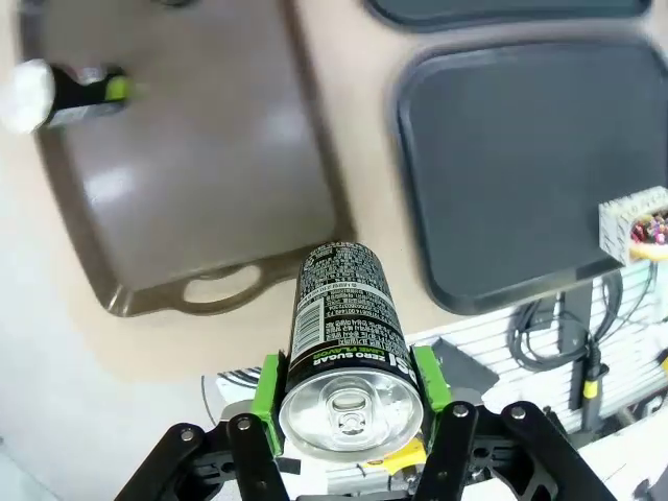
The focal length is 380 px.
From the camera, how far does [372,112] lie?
1.011ft

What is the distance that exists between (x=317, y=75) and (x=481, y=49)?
0.148 metres

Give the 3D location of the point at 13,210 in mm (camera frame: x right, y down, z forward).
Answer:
(-396, -56, 345)

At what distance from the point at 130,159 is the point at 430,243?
0.300m

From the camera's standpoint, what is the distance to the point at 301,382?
11.8 cm

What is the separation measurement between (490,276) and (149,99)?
1.226ft

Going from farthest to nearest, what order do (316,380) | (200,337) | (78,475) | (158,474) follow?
(78,475) > (200,337) > (316,380) > (158,474)

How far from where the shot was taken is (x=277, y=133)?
313mm

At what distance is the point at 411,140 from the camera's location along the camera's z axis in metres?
0.316

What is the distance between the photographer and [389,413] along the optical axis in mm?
118

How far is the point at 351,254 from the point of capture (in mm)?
197

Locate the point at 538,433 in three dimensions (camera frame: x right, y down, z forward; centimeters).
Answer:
(5.8, 5.0, 8.8)

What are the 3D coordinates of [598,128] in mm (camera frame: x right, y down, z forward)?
(269, -128, 302)

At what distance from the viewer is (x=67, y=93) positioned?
0.680ft

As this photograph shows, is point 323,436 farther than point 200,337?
No

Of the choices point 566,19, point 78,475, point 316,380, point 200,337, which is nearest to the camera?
point 316,380

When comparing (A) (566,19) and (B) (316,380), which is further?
(A) (566,19)

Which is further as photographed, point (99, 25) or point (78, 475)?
point (78, 475)

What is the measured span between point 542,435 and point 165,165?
1.142ft

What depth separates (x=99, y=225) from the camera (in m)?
0.348

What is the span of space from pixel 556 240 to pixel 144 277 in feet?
1.438

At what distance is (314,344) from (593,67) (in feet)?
1.222

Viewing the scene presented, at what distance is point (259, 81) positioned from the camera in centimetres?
29.5
